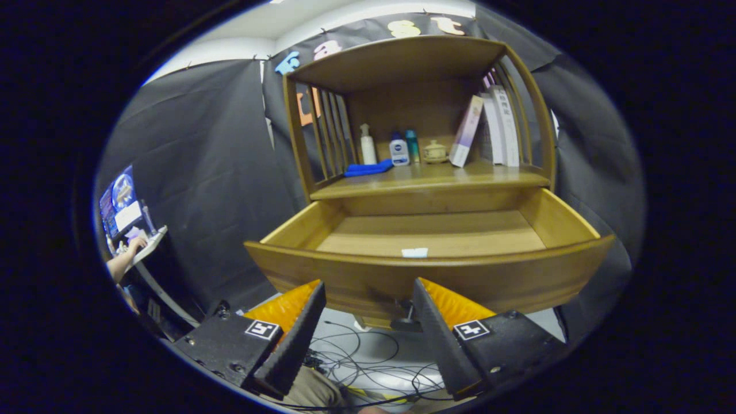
How far from the camera would you say the drawer at (428, 270) is in millimetres?
144 mm

What's the distance to point (509, 169) from the camera position in millimetres?
345 mm

In this image, is point (263, 135) over 700 mm away from the camera? Write 1 for yes and 0 for no.
1

Length of the straight line joining point (321, 88) and the drawer at (428, 270) in millimetres?
628 mm

Order point (448, 263) and point (284, 174) by distance to the camera: which is closest?
point (448, 263)

How far into the scene is point (344, 195), counting from the camera in millimetres?
386 mm

From this vantage point, how far off is point (321, 88) in millimetres?
449 mm

